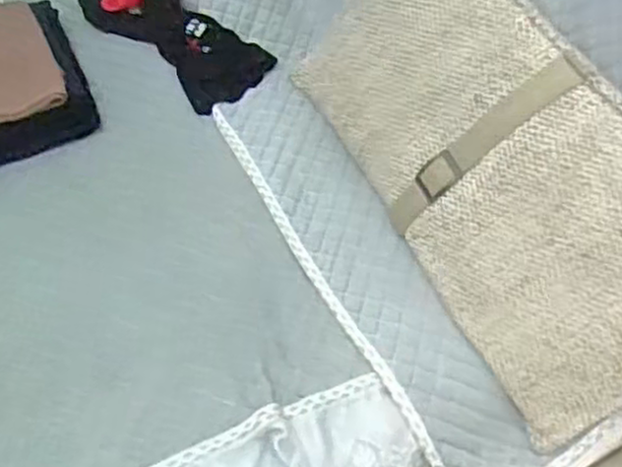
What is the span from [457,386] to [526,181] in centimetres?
22.4

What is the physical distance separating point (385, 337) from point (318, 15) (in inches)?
20.72

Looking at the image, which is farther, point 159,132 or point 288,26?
point 288,26

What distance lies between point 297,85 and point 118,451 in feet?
1.819

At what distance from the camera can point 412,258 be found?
0.868m

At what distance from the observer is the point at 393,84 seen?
89.0 centimetres

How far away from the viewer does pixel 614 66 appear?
2.570 feet

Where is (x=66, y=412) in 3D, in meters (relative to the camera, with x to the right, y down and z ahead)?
(-0.251, 0.183, 0.758)

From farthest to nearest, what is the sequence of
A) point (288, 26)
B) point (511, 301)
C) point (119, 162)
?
point (288, 26), point (119, 162), point (511, 301)

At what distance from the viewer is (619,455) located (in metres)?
0.752

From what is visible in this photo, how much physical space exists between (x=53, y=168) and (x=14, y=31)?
0.544 m

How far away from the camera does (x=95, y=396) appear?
2.538 ft

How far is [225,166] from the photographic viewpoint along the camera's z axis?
954mm

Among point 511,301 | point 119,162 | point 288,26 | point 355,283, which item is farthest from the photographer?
point 288,26

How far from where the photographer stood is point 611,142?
71.3 centimetres

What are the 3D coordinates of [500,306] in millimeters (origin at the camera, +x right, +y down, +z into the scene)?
(197, 76, 770)

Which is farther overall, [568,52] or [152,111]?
[152,111]

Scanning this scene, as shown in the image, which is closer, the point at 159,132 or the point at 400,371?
the point at 400,371

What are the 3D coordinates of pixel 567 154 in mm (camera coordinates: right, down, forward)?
(253, -78, 727)

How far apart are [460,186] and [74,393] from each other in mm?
466

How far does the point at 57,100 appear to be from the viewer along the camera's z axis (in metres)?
0.944

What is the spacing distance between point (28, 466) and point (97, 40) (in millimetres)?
616

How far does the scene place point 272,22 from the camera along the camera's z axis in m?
1.100
